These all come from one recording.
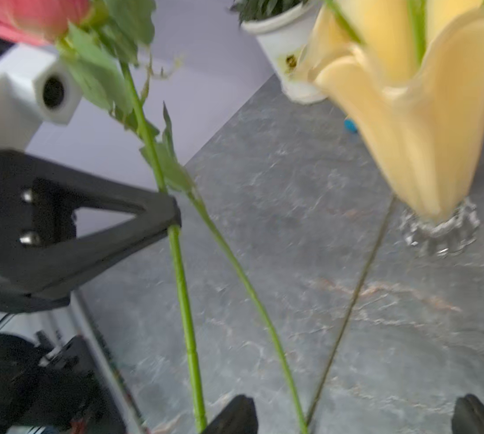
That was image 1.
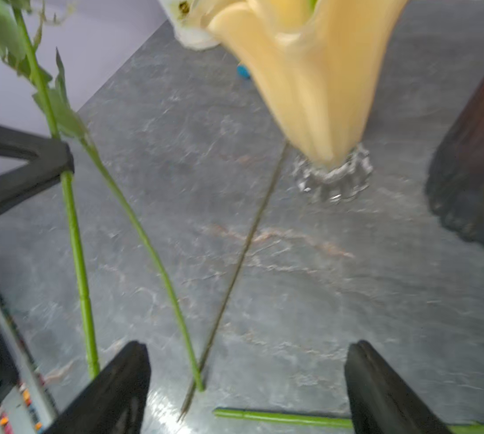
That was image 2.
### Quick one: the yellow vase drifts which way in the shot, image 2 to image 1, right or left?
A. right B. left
A

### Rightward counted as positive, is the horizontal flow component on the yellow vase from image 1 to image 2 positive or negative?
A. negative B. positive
A

